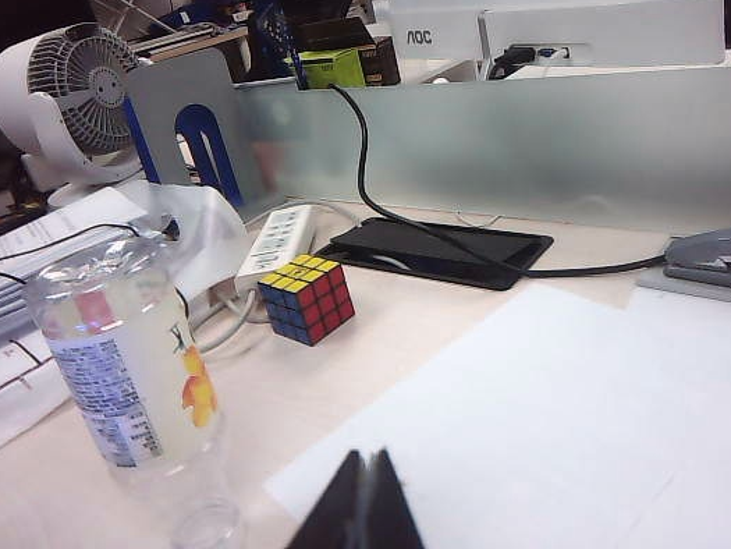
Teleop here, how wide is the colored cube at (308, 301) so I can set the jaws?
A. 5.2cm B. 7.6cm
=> B.
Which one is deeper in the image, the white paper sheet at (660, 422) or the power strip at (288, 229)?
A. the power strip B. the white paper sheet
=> A.
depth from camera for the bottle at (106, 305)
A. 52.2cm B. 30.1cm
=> B.
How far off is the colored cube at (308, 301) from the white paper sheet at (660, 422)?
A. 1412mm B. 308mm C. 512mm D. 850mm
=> B.
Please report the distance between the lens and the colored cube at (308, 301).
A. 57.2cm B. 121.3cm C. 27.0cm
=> A.
